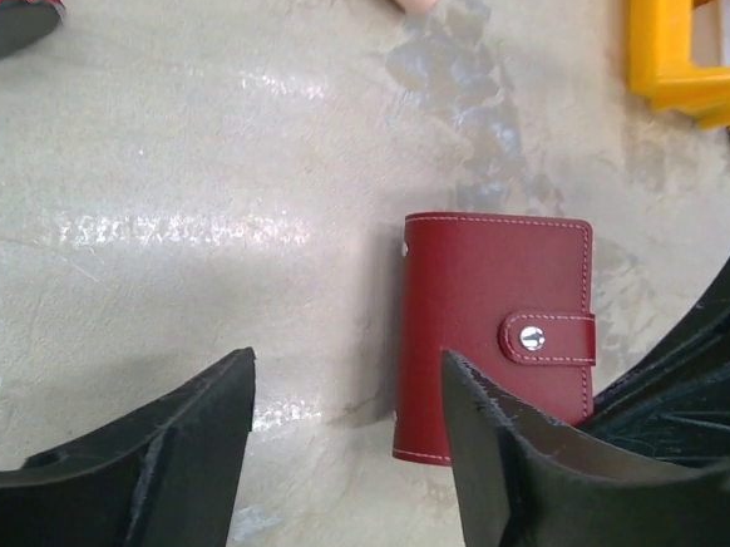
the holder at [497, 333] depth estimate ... 194mm
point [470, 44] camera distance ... 270mm
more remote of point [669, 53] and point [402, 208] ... point [669, 53]
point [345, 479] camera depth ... 219mm
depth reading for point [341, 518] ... 217mm
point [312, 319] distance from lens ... 210mm
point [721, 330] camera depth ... 174mm
